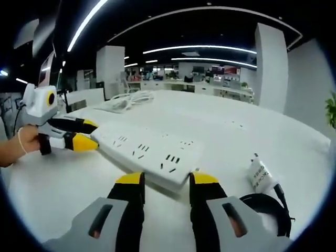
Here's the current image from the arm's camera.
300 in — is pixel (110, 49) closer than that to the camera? Yep.
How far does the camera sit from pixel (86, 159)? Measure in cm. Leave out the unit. 15.5
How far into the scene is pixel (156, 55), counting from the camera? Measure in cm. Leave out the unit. 433.7
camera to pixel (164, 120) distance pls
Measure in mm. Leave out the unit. 324
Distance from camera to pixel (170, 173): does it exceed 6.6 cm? Yep.
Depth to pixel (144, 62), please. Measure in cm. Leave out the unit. 456.4
